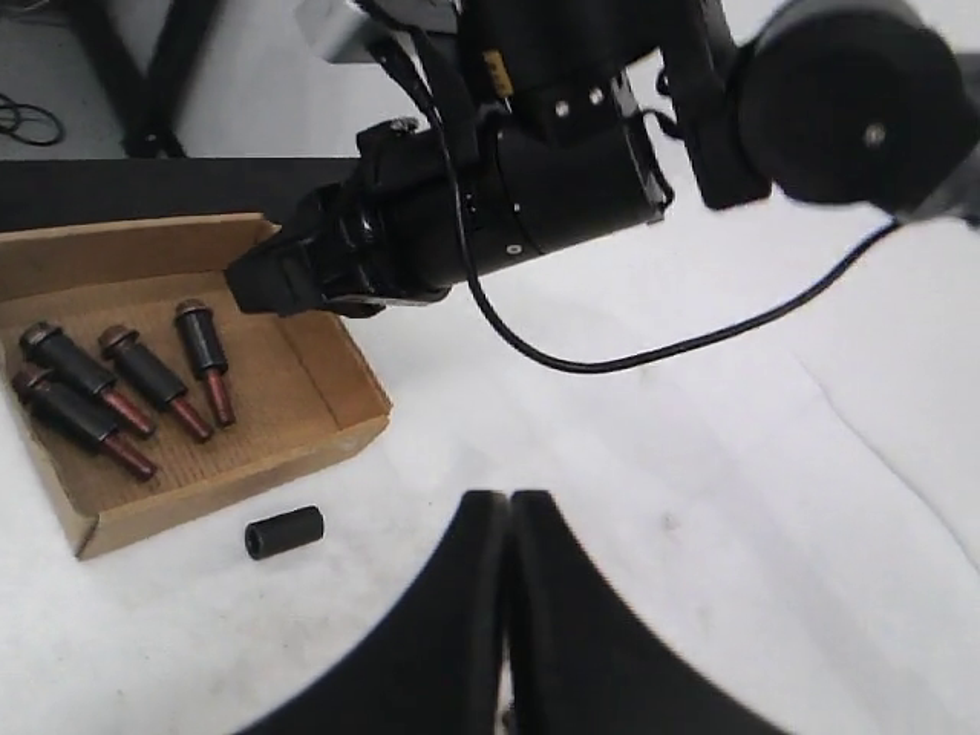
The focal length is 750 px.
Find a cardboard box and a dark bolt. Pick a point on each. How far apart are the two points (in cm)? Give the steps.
Cardboard box: at (311, 405), depth ≈ 43.3 cm
Dark bolt: at (158, 383), depth ≈ 37.4 cm
Gap across the image ≈ 6.3 cm
Depth gap = 43.3 − 37.4 = 5.9 cm
Total distance = √(gap across the image² + depth gap²) = √(6.3² + 5.9²) = 8.6 cm
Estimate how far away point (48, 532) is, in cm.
32.3
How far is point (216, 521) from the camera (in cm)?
36.4
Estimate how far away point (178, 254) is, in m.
0.432
